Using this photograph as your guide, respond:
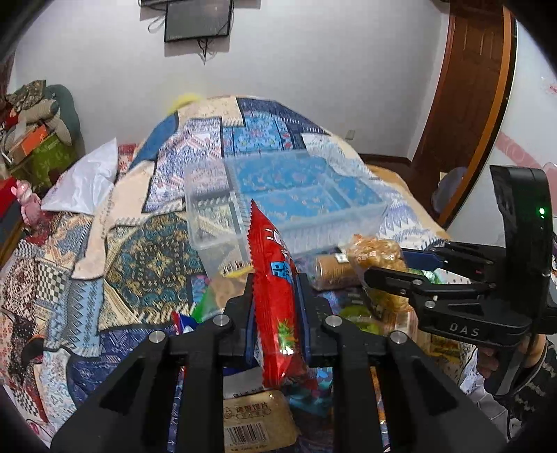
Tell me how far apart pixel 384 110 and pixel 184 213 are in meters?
1.894

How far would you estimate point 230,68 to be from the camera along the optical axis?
3.512 ft

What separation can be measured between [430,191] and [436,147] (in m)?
0.439

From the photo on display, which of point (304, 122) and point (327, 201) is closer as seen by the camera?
point (327, 201)

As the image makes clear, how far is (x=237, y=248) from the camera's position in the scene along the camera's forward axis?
0.685 feet

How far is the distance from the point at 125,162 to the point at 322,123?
1393 mm

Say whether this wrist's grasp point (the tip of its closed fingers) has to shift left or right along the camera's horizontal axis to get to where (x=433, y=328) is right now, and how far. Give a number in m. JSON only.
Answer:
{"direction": "right", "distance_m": 0.089}

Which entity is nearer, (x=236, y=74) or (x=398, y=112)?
(x=236, y=74)

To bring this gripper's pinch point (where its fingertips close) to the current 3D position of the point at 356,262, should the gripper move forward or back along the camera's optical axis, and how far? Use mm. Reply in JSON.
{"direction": "forward", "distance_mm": 45}

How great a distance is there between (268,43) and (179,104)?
705 mm

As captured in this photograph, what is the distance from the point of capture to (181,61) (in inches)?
36.77

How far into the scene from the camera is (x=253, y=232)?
108mm

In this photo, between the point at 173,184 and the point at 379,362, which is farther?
the point at 173,184

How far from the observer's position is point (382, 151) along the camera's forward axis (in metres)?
1.866

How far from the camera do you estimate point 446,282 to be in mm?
248

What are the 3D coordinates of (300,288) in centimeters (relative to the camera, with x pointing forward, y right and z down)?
(9.7, 1.0, 3.0)

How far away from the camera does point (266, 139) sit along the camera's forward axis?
55.2 cm

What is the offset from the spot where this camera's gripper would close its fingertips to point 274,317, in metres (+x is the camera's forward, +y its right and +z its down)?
(-0.052, -0.002, 0.002)

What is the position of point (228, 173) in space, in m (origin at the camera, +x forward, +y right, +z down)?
(0.395, -0.097, -0.098)

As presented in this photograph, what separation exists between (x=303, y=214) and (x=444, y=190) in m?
1.613

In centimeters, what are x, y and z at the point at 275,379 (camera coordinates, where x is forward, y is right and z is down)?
(6.4, -0.1, 5.7)

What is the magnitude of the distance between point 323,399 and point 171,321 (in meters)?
0.178

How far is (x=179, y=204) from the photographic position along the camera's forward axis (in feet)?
1.070

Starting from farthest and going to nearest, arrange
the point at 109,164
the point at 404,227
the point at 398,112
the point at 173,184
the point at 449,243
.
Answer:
the point at 398,112
the point at 109,164
the point at 173,184
the point at 404,227
the point at 449,243

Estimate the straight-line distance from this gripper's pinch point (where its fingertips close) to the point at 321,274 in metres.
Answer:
0.106

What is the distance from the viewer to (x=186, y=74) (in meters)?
1.007

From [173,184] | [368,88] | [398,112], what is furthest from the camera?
[398,112]
